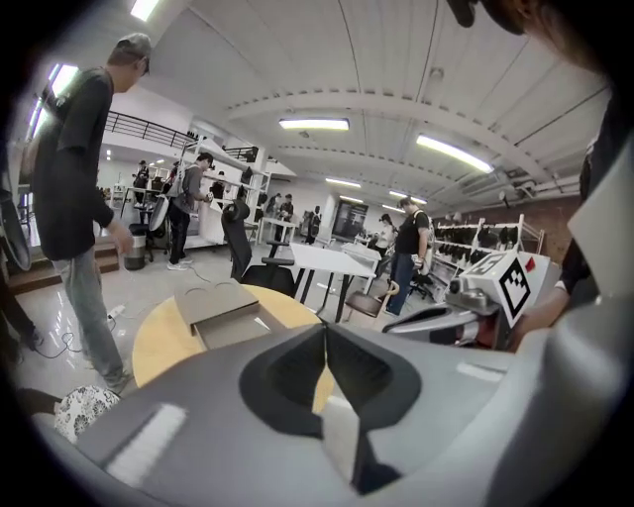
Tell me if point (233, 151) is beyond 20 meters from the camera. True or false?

False.

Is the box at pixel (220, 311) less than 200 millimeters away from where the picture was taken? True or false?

False.

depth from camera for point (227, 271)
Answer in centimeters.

The camera is 215.8 centimeters from point (227, 271).

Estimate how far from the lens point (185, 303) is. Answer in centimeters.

Around 35.6 centimeters.

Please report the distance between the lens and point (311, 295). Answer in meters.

Roughly 2.178 meters.

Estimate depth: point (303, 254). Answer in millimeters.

Approximately 1329 millimeters.

